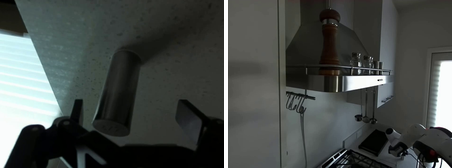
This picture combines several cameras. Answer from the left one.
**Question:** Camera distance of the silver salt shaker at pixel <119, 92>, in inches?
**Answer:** 6.0 inches

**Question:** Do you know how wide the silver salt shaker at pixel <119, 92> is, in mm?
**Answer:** 30 millimetres

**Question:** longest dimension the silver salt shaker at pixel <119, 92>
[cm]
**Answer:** 8.4 centimetres

